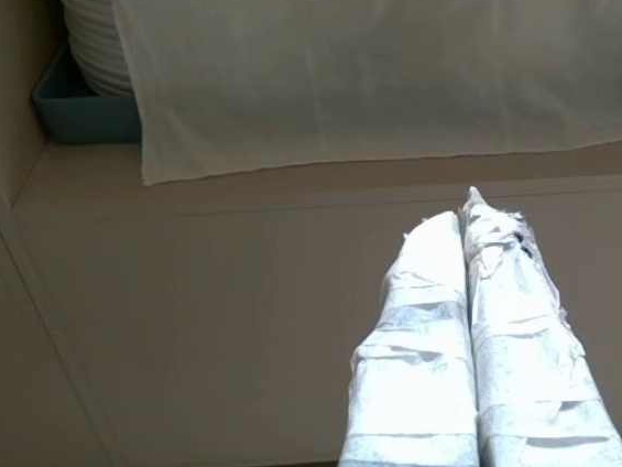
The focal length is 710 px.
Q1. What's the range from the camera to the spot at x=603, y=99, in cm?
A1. 56.4 cm.

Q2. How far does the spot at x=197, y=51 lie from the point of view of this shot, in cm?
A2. 56.2 cm.

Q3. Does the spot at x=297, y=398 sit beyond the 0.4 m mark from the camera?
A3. Yes.

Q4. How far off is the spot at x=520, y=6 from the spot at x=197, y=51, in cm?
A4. 25.0 cm.

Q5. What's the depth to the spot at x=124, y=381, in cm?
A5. 67.8 cm.

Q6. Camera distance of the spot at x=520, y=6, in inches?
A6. 21.1 in.

